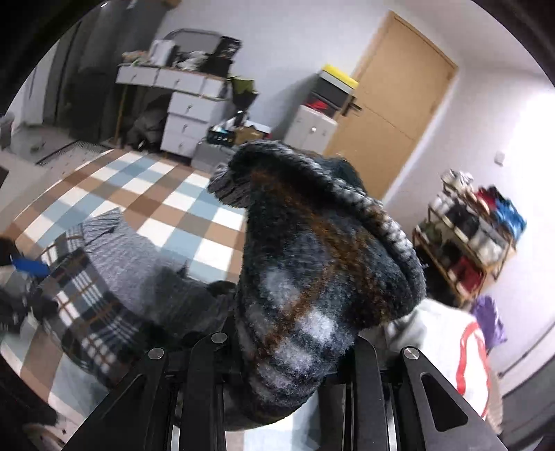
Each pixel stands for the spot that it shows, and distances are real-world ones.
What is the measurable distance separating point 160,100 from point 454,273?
2.260 meters

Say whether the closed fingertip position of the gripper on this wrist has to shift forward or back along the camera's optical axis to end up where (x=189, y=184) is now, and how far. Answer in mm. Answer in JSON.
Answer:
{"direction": "forward", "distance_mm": 375}

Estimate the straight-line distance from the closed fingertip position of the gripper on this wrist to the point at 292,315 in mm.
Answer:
66

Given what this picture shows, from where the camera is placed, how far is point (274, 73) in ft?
4.309

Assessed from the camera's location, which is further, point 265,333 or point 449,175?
point 449,175

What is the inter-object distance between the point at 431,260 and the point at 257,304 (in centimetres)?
138.4

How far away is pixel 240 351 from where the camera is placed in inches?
2.88

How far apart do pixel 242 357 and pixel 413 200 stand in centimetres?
201.0

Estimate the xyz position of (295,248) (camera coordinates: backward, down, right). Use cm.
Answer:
(-6.9, 0.3, 0.3)

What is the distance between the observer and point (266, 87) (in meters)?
1.382

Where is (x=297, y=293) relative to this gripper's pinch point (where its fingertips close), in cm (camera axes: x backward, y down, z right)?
(6.3, -2.0, 0.3)

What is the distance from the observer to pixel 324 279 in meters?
0.066

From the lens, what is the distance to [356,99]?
1.465 meters

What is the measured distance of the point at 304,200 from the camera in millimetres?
70

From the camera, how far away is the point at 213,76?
1.021 meters

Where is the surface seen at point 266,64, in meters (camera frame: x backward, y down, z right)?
(-1.261, -1.377, -0.148)

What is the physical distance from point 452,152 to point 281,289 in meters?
2.035

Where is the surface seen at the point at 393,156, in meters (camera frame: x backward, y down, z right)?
(-1.748, -0.797, 1.034)

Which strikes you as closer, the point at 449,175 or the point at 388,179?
the point at 449,175

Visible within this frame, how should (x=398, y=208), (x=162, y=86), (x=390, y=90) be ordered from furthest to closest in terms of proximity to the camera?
(x=398, y=208), (x=390, y=90), (x=162, y=86)

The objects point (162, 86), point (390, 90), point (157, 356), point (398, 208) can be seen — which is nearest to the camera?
point (157, 356)

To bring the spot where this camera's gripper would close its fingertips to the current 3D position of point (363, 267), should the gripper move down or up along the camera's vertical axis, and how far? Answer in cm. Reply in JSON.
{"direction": "up", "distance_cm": 2.8}

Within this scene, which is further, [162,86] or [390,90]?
[390,90]

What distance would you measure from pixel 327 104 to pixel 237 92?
2.062 feet

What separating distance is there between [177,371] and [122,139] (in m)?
1.903

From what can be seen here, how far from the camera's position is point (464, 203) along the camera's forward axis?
0.890 m

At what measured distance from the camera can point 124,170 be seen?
16.75 inches
